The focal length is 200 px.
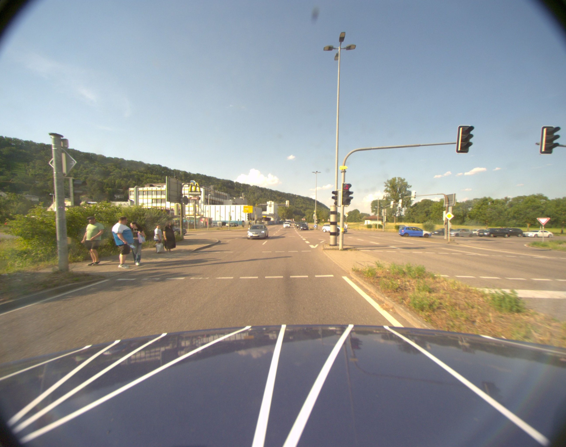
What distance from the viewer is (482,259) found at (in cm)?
985

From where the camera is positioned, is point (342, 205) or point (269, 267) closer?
point (269, 267)

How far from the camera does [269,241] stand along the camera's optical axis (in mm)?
17478

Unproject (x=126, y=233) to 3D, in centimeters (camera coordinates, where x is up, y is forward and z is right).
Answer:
(-29, 708, -560)

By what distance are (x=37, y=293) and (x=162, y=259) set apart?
4868mm

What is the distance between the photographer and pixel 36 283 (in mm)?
5332

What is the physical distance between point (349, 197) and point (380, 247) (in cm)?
584

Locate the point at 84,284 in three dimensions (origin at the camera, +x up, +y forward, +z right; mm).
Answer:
(-1584, 5381, -5404)

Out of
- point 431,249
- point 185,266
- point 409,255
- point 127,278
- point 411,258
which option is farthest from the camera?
point 431,249

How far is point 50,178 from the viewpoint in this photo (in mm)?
5566

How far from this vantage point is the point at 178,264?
8.48 meters

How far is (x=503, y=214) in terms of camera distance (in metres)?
46.3

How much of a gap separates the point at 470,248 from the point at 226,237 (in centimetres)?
2270

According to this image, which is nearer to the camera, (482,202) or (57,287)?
(57,287)

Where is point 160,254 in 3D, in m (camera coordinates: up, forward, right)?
(-1.50, 10.25, -6.38)

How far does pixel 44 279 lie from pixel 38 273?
1382 mm

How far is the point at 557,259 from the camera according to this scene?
36.1 ft

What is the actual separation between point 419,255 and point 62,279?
1434 cm

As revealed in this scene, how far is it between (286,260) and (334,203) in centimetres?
408

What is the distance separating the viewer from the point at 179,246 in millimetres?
13087

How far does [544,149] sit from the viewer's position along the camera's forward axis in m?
9.72

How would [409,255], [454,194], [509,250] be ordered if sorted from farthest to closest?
[454,194]
[509,250]
[409,255]

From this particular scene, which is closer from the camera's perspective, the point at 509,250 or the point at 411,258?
the point at 411,258
